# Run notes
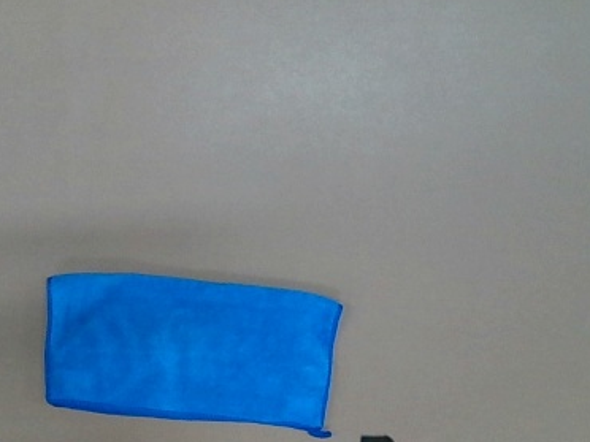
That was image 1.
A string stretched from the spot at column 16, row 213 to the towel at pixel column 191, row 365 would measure 23.6 cm.
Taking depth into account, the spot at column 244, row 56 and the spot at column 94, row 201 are 20.5 cm apart.
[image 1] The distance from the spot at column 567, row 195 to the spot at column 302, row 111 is 27.6 cm.
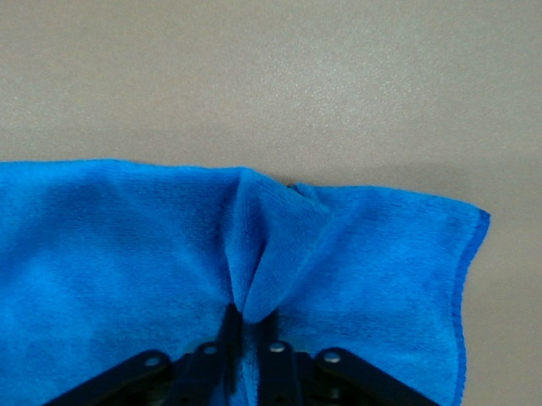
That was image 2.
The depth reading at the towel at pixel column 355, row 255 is 13.5 cm.
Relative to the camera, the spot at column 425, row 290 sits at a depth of 13.7 cm.
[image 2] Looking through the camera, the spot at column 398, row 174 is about 13.7 cm away.
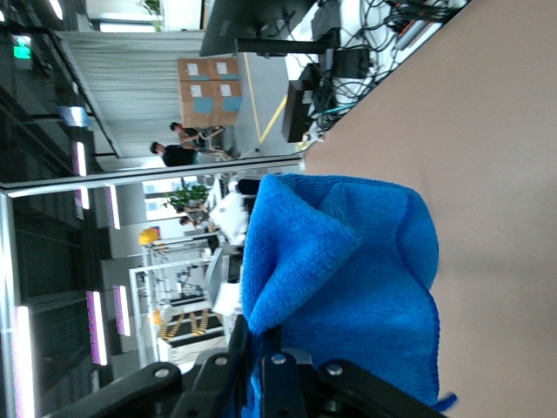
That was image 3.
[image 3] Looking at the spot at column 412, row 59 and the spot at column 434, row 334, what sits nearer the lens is the spot at column 434, row 334.
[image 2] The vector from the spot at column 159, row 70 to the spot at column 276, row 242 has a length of 8.3 cm.
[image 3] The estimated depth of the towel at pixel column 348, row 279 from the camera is 15.6 cm.
